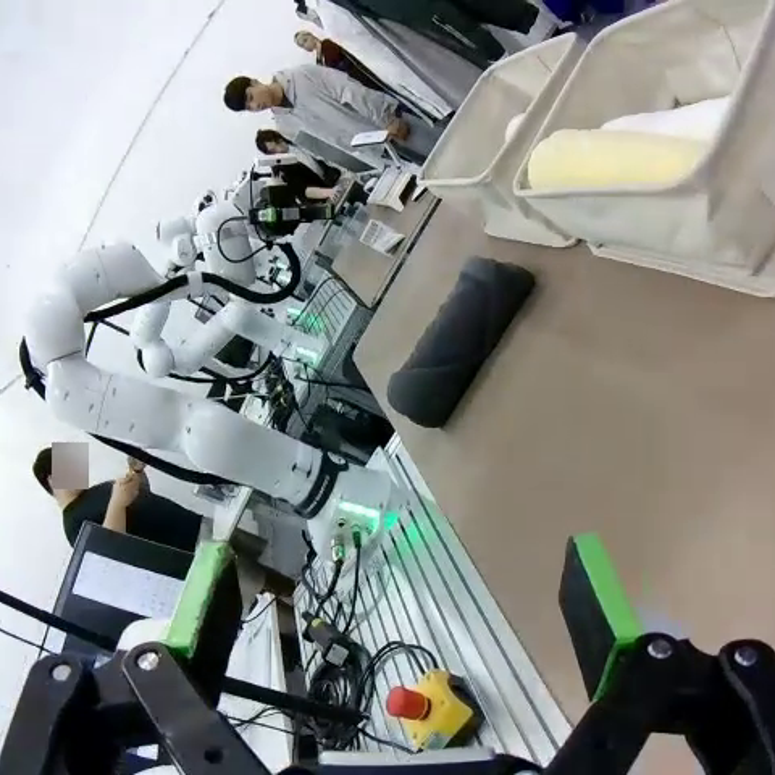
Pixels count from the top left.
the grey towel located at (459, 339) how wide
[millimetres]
roughly 77 millimetres
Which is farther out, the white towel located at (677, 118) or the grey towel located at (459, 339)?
the grey towel
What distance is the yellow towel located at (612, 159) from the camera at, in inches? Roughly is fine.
roughly 16 inches
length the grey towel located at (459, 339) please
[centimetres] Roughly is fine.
roughly 21 centimetres
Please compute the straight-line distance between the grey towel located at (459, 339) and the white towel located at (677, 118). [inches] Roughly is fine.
roughly 13 inches
